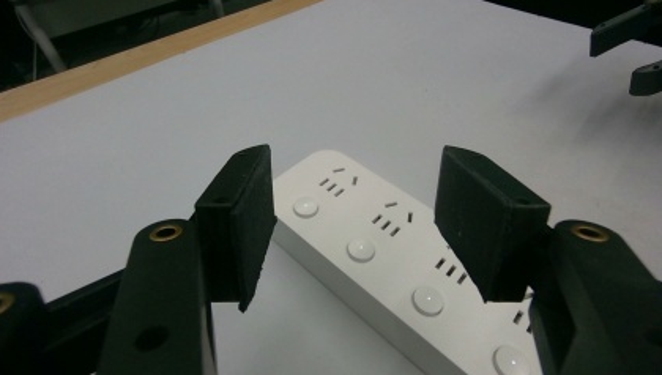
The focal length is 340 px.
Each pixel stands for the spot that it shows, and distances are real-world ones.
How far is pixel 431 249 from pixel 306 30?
0.368 metres

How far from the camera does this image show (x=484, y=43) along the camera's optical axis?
0.427 metres

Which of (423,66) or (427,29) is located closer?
(423,66)

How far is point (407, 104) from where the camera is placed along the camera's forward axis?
0.334 m

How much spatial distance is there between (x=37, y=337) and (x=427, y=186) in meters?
0.236

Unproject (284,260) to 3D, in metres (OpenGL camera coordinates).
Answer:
(-0.029, -0.046, -0.216)

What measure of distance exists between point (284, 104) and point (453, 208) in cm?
26.1

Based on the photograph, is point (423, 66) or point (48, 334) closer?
point (48, 334)

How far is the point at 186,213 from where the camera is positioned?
0.240 meters

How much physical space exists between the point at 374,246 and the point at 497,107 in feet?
0.745

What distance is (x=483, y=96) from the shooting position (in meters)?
0.344

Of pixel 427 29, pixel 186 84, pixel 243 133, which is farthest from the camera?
pixel 427 29

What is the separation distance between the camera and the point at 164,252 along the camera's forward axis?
0.069 m

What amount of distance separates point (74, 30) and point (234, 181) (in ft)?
5.875

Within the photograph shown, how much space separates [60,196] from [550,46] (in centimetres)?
53.5

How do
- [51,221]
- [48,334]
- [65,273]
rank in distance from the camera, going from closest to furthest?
[48,334] < [65,273] < [51,221]

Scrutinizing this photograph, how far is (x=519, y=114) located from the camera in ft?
1.060

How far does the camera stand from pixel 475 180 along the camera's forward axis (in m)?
0.088

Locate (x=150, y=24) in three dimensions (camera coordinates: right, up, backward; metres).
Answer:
(-0.917, 0.829, -1.727)

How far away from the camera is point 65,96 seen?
0.356m

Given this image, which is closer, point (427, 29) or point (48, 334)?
point (48, 334)

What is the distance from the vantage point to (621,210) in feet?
0.802

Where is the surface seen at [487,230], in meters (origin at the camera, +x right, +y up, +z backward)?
(0.038, -0.011, -0.083)
